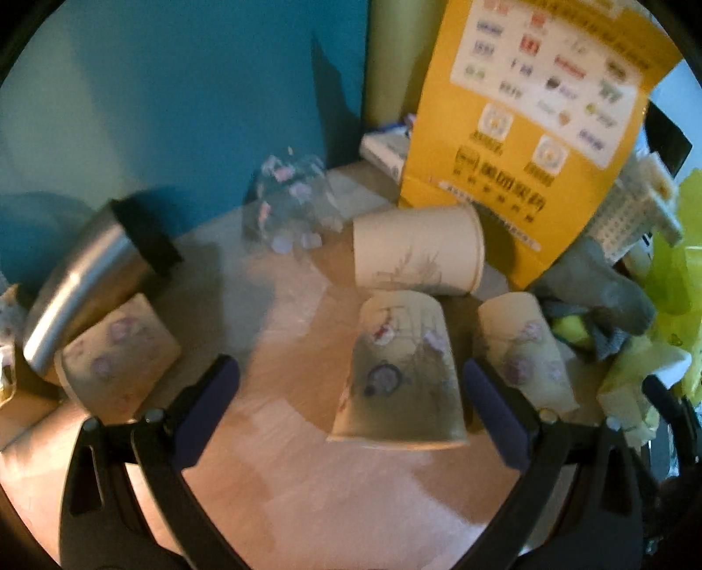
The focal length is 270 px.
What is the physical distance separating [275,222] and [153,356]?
0.418 ft

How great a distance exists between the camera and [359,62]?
20.9cm

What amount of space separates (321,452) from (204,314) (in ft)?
0.441

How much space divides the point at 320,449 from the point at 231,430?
6.0cm

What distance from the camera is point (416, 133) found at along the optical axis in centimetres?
17.9

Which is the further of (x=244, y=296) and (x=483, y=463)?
(x=244, y=296)

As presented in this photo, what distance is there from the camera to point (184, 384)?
0.158 meters

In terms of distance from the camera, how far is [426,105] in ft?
0.513

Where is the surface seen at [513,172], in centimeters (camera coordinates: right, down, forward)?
(11.1, -7.6, 14.6)

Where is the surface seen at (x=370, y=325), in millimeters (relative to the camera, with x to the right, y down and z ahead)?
(11, 22, 141)

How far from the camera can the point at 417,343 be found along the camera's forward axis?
12.5 centimetres

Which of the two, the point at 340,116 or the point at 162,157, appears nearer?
the point at 162,157

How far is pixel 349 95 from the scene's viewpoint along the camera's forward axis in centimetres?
23.9

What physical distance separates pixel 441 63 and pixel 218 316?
9.68 inches

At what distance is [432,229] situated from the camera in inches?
6.37

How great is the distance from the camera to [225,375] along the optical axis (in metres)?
0.096

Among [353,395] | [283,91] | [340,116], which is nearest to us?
[353,395]

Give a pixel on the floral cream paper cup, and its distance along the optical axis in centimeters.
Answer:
(397, 373), 11.5 centimeters
